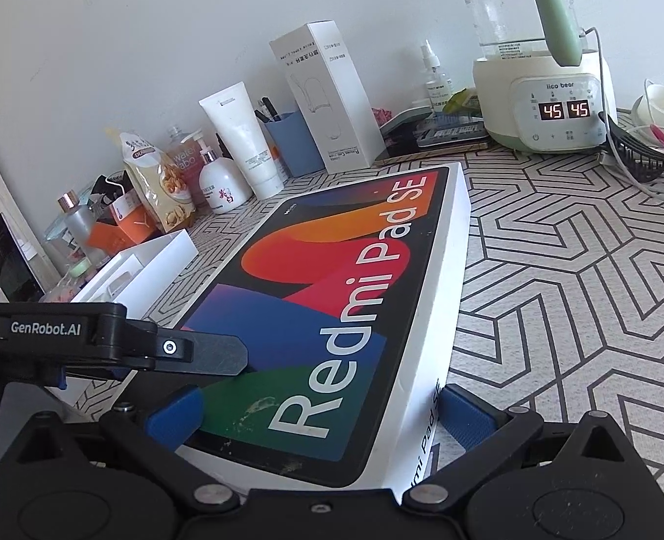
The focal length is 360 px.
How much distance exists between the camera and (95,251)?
1.912 feet

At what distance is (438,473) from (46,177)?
1.21 m

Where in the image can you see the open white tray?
(144, 264)

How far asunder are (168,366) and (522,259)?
0.687 feet

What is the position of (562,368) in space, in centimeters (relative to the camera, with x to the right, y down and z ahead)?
(10.6, 4.2, 13.9)

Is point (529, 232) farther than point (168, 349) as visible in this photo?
Yes

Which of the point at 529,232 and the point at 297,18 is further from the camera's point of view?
the point at 297,18

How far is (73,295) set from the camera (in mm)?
539

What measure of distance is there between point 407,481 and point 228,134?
50.5 cm

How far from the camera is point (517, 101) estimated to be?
0.961 ft

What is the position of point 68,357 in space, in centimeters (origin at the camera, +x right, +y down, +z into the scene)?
(-8.4, 2.6, 9.2)

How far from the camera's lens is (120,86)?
623 mm

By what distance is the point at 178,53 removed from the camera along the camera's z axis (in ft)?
1.83

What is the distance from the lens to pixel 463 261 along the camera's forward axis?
211 millimetres

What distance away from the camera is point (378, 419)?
0.10m

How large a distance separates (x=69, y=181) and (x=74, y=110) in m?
0.22

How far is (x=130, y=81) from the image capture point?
0.61m

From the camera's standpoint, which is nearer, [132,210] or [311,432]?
[311,432]
